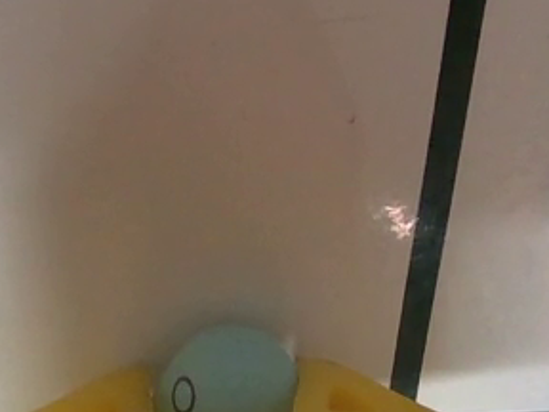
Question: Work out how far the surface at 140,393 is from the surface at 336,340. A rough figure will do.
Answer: 3 centimetres

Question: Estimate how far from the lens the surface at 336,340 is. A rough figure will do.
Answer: 10 centimetres

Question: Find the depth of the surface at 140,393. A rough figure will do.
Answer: 9 centimetres

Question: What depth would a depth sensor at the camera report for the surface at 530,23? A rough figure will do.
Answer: 8 centimetres

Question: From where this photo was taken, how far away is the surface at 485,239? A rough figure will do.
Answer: 9 centimetres

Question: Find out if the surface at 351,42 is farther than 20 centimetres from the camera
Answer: No

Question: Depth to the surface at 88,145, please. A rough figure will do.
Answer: 8 centimetres

